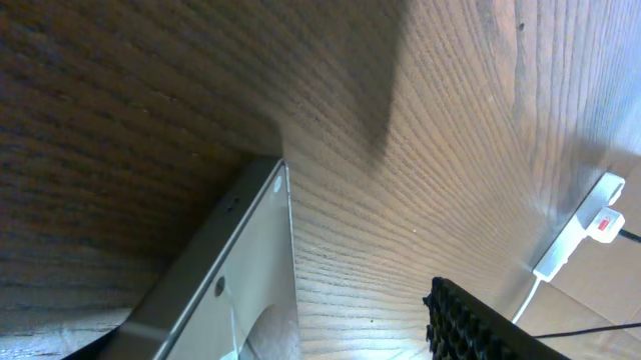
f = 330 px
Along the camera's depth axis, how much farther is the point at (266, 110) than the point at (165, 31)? 22 millimetres
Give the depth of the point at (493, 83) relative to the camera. 149 millimetres
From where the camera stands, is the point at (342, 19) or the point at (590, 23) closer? The point at (342, 19)
